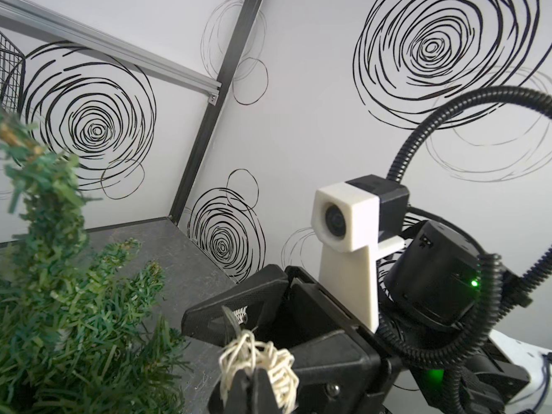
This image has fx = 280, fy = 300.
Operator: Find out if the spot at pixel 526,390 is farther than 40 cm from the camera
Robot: no
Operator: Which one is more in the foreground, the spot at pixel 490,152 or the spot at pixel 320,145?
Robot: the spot at pixel 490,152
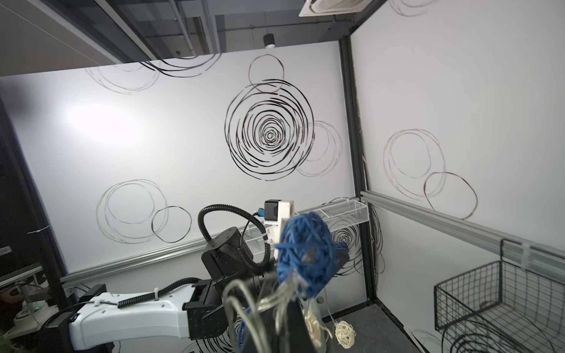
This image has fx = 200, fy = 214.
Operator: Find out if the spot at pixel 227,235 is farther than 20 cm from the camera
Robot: yes
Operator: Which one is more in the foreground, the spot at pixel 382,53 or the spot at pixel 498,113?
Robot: the spot at pixel 498,113
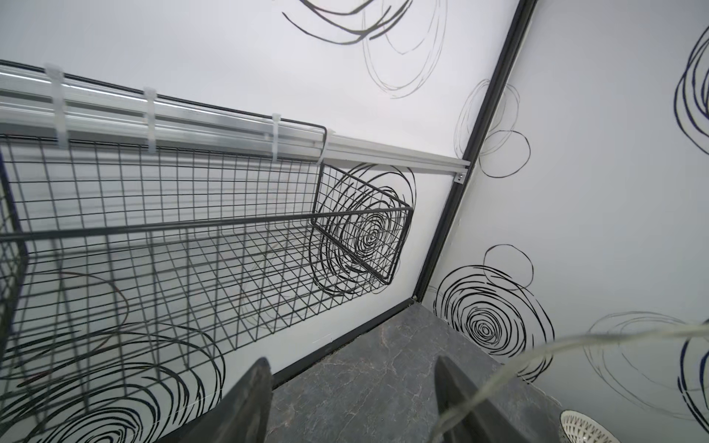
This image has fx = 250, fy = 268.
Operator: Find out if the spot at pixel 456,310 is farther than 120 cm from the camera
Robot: no
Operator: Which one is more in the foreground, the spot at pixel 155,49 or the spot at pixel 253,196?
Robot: the spot at pixel 155,49
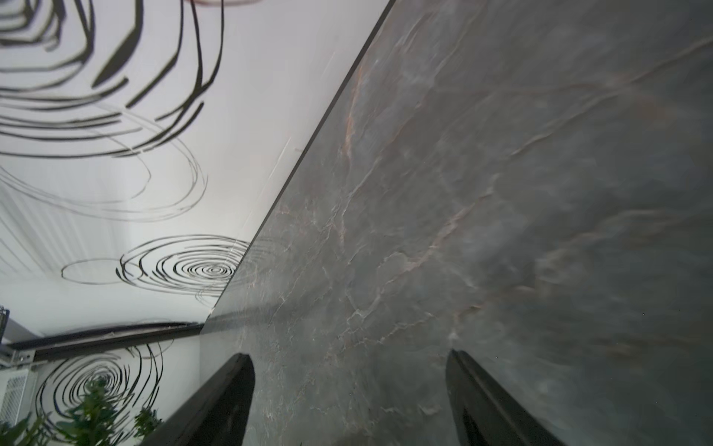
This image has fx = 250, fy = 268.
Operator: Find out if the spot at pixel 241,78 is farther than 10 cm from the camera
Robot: yes
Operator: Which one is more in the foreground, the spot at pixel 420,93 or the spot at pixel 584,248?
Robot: the spot at pixel 584,248
